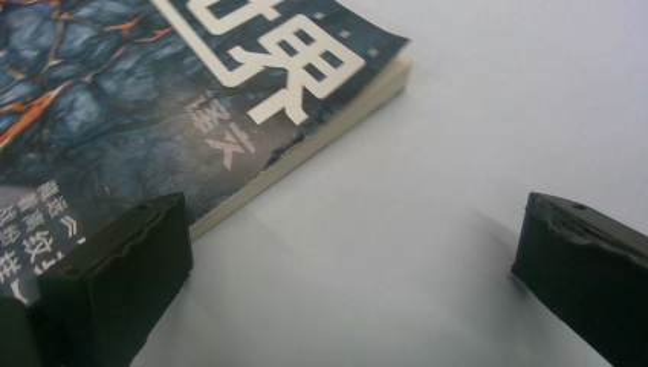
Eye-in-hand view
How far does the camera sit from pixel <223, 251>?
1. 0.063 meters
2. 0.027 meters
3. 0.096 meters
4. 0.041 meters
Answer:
3
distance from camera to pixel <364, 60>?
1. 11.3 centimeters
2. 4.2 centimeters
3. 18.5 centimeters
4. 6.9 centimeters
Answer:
1
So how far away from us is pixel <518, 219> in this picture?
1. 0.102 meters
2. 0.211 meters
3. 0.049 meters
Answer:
1
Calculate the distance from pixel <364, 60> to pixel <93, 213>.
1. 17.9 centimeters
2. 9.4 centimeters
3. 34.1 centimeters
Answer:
2
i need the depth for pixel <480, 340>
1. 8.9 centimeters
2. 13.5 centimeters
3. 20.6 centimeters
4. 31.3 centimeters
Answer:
1
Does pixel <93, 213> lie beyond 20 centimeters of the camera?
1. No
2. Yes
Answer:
1
